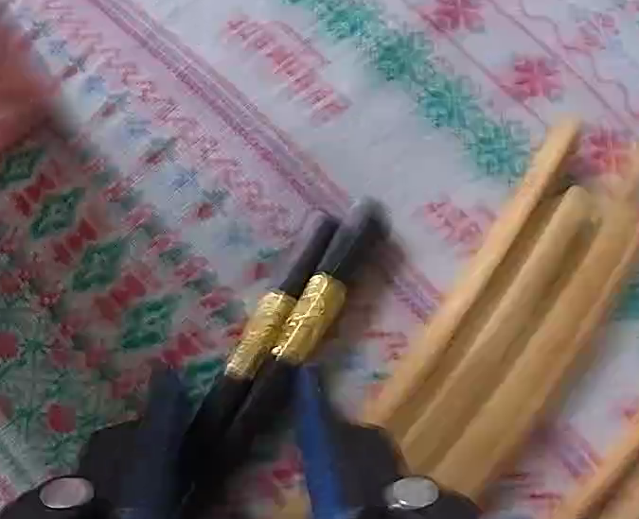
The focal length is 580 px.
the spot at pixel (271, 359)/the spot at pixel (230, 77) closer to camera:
spot at pixel (271, 359)
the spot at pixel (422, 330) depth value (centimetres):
13.0
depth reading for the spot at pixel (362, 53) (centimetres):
14.8
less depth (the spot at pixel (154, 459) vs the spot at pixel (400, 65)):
spot at pixel (154, 459)
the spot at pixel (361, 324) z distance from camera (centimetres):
13.1
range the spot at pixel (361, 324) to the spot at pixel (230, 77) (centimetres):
7.1
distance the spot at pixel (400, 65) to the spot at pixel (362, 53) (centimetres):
1.1
